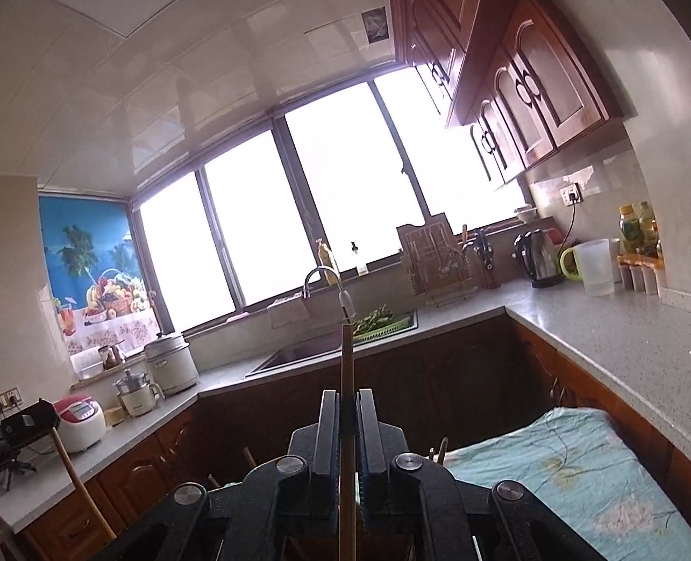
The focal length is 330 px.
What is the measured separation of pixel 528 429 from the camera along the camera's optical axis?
0.435 m

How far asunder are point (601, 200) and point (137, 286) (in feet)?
8.639

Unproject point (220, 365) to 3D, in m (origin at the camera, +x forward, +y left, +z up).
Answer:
(1.886, 0.769, -0.509)

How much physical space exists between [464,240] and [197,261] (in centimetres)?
164.5

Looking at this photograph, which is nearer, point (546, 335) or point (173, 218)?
point (546, 335)

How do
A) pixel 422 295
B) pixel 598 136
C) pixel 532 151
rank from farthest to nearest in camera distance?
pixel 422 295 > pixel 532 151 > pixel 598 136

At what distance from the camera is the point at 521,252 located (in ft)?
3.733

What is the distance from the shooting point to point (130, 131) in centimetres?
138.8

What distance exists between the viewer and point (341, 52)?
4.826 ft

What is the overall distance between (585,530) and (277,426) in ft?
4.117

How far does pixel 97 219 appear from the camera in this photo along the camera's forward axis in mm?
1727

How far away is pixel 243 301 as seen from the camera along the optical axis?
200.4 cm

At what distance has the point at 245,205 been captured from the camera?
1954 millimetres

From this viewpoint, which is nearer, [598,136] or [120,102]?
[598,136]

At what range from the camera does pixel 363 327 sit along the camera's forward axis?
4.466 feet

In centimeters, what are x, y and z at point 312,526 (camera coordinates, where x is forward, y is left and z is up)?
(5.9, 0.8, -5.5)

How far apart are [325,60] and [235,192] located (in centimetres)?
97.5

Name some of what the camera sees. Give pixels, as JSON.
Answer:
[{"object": "grey L-shaped counter", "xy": [659, 353]}]
